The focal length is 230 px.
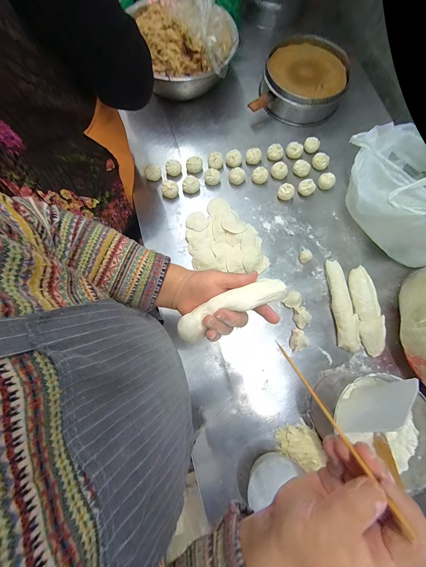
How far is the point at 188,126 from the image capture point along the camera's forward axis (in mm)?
641

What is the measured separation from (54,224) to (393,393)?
0.553 meters

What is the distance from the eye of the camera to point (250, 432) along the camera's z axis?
47.4cm

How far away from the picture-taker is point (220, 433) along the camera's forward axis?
47.3 centimetres

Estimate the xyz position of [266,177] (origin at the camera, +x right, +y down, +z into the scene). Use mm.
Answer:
(138, -275, 594)

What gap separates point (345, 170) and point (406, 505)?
27.87 inches

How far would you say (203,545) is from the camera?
0.734 feet

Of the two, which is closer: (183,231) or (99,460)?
(99,460)

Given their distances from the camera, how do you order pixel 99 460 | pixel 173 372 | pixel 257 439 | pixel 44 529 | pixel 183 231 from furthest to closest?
1. pixel 183 231
2. pixel 257 439
3. pixel 173 372
4. pixel 99 460
5. pixel 44 529

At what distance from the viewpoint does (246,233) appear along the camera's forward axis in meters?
0.558

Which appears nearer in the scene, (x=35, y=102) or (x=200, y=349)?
(x=35, y=102)

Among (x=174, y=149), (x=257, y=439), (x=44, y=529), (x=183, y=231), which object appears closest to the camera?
(x=44, y=529)

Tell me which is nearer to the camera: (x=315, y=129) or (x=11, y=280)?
(x=11, y=280)

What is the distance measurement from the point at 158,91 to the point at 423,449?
939mm

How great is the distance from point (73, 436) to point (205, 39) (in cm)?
77.3

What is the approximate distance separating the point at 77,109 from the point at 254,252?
418 millimetres

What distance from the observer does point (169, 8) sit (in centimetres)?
57.2

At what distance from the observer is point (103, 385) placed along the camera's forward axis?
0.189m

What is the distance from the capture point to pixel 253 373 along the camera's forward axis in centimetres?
50.9

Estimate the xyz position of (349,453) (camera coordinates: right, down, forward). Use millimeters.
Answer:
(109, 136, 183)

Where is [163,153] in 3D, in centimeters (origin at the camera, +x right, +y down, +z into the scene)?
(-13.9, -36.7, 64.4)

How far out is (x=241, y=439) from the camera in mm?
470

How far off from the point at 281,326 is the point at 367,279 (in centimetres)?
22.5
